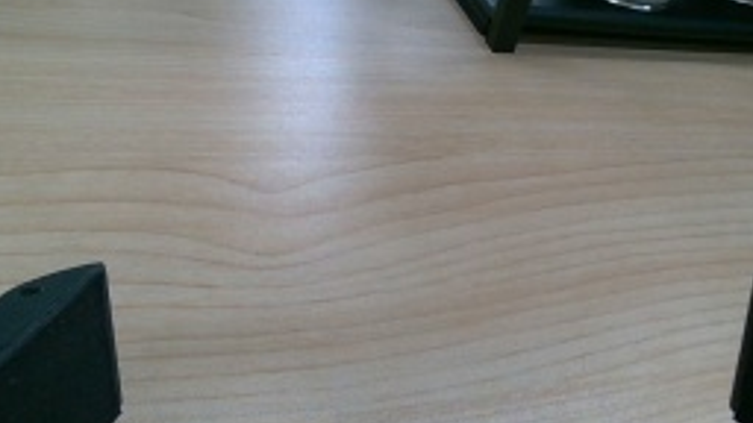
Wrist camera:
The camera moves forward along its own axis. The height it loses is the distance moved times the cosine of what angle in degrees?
49
